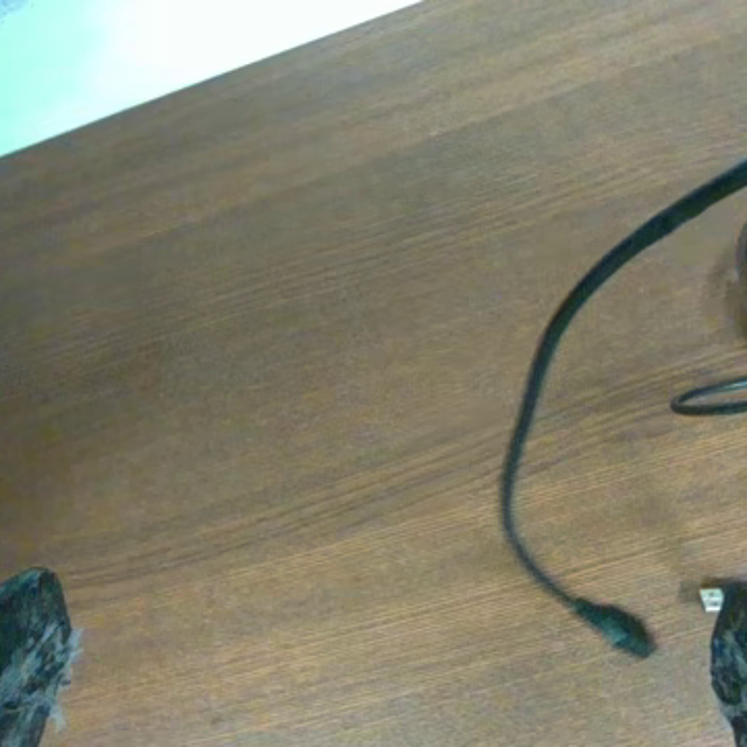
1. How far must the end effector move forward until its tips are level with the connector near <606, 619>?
I'd say 209mm.
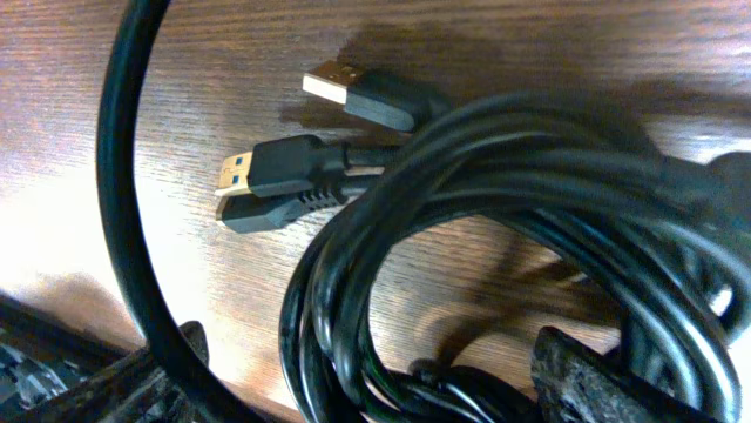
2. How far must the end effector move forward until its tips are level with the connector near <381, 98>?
I'd say 20mm.
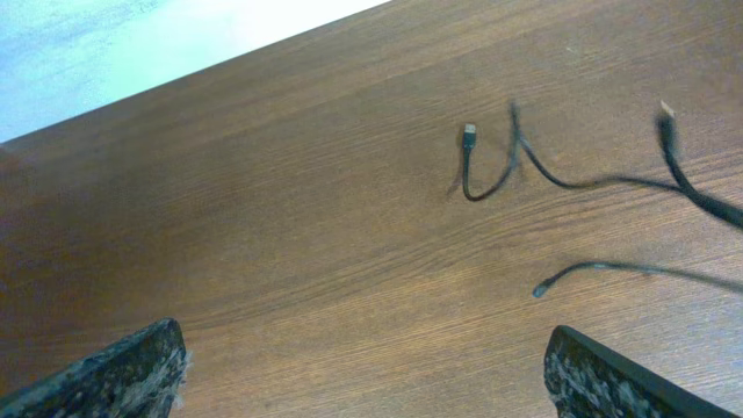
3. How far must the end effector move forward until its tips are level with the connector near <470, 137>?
I'd say 389mm.
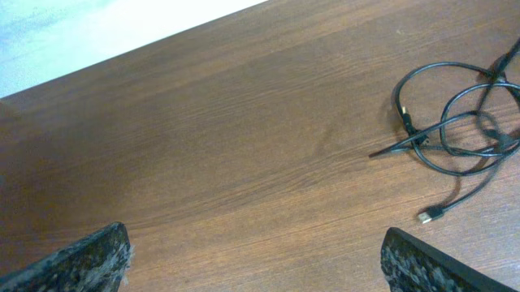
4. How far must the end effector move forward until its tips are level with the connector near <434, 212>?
I'd say 219mm.
